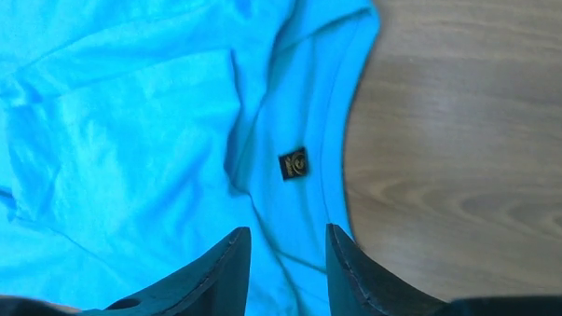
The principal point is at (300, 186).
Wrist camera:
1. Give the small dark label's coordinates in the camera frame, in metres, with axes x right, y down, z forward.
[-0.004, -0.013, 0.219]
